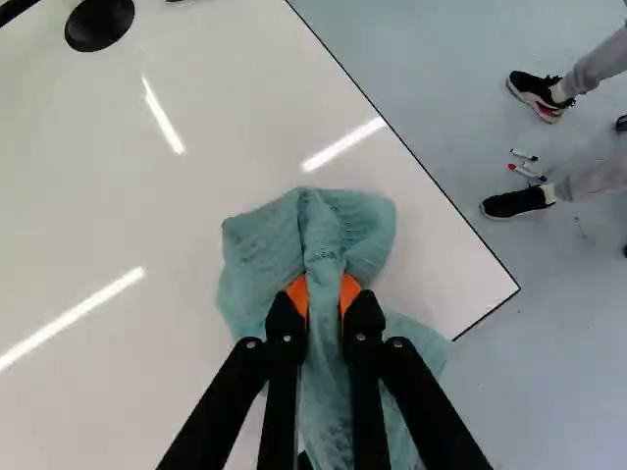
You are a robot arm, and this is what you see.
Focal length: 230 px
[request] What is the depth value of point (464, 48)? Answer in centimeters. Tell me briefly.
[reply] Its depth is about 117.1 centimeters.
[request] Is it point (444, 102) or point (144, 221) that's closer to the camera? Tell me briefly.
[reply] Point (144, 221) is nearer the lens.
[request] What's the distance between point (444, 102) and point (464, 48)? Answer in centimeters. Tell me briefly.
[reply] That's roughly 33.7 centimeters.
[request] Work out whether point (578, 74) or point (430, 235) is the more distant one. Tell me briefly.
[reply] Point (578, 74) lies farther out.
[request] Q: distance between point (430, 235) and point (189, 306)? Answer in centimeters. Tell me briefly.
[reply] Estimated: 23.2 centimeters.
